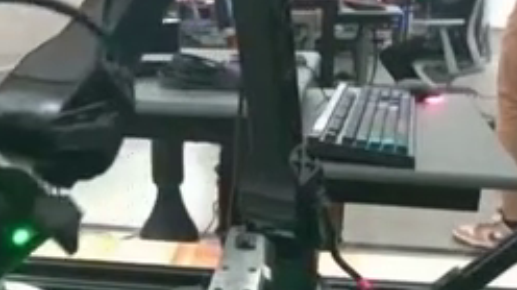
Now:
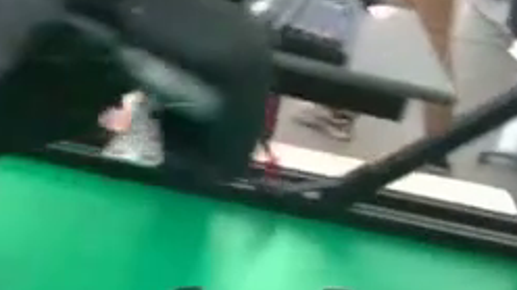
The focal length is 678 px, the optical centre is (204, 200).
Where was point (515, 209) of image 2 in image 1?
out of view
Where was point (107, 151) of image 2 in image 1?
out of view
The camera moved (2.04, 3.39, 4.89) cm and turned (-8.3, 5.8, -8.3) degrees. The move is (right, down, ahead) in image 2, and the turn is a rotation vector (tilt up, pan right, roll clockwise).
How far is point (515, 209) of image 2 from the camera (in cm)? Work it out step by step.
Match in image 1: out of view, so can't triangulate
Depth by eye ≈ 72.0 cm
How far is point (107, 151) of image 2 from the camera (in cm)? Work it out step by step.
Match in image 1: out of view, so can't triangulate
Depth by eye ≈ 66.4 cm
